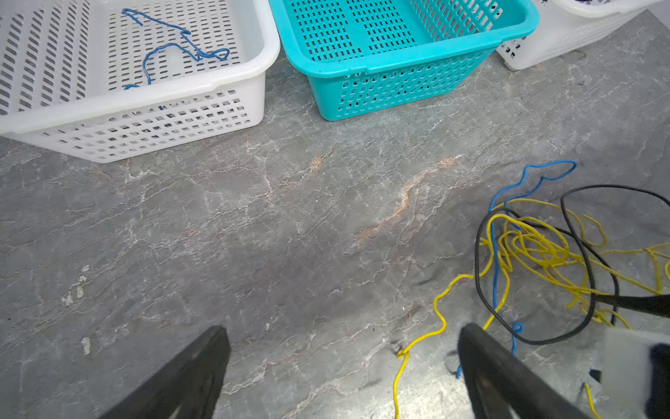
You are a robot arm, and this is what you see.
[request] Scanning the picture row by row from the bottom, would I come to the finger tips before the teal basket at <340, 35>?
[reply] Yes.
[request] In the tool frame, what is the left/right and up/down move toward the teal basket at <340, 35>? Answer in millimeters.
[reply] 7 millimeters to the right, then 144 millimeters up.
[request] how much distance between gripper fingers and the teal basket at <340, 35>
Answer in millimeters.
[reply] 401 millimeters.
